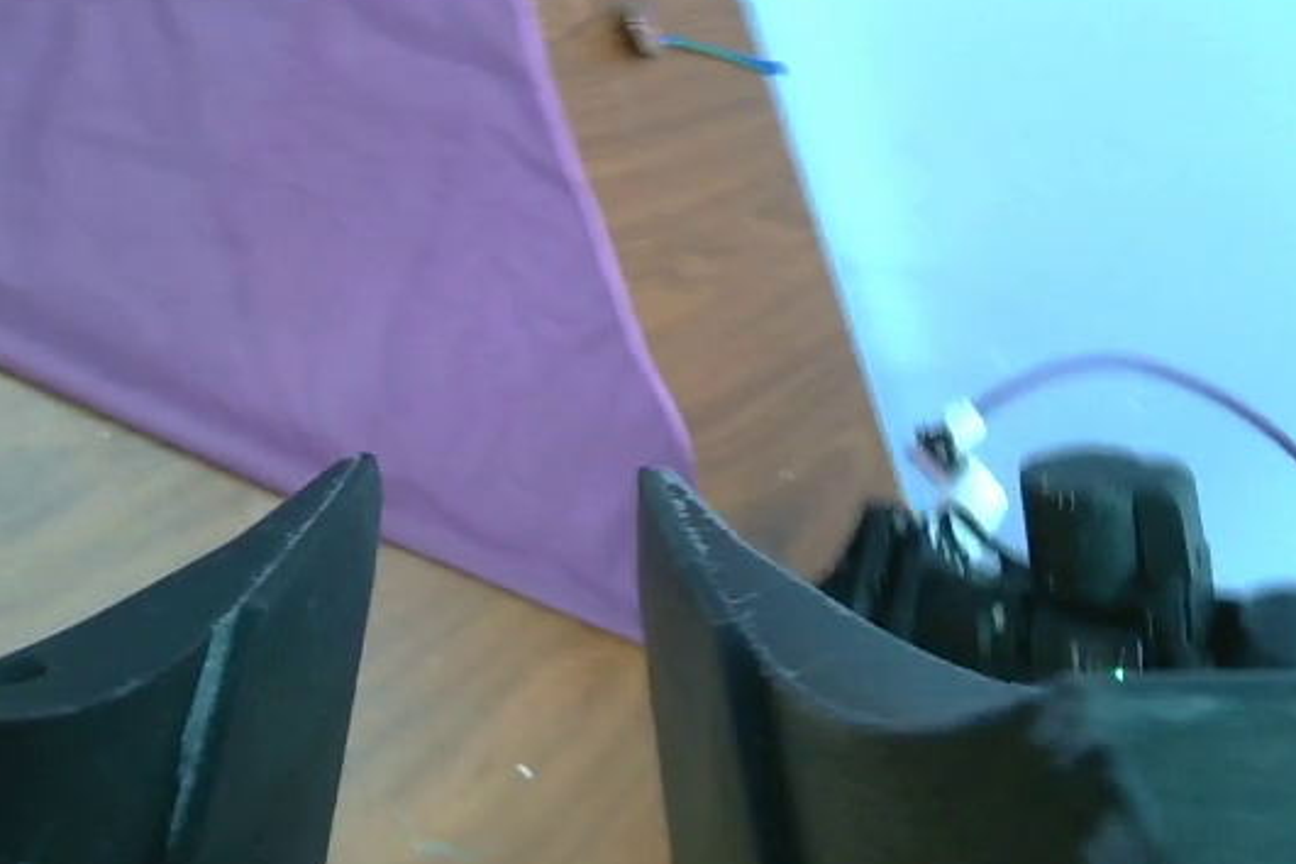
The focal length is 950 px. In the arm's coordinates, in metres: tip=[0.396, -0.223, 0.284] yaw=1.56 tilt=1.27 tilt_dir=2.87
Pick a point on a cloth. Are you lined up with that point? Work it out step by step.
Cloth: at (279, 223)
Spot straight below the gripper: (40, 575)
Error right in the picture ≈ 0.074 m
Error up in the picture ≈ 0.160 m
Picture right, in the arm's axes = (cos(yaw), sin(yaw)) = (cos(1.56), sin(1.56)) = (0.011, 1.000)
Picture up, in the arm's axes = (-sin(yaw), cos(yaw)) = (-1.000, 0.011)
Move = error right × picture right + error up × picture up = 0.074 × (0.011, 1.000) + 0.160 × (-1.000, 0.011) = (-0.159, 0.076) m
New position = tip + move = (0.396, -0.223) + (-0.159, 0.076) = (0.237, -0.147) m
Length of the move = √((-0.159)² + 0.076²) = 0.176 m
Lined up (within 0.02 m)? 0.176 ≥ 0.02, so no
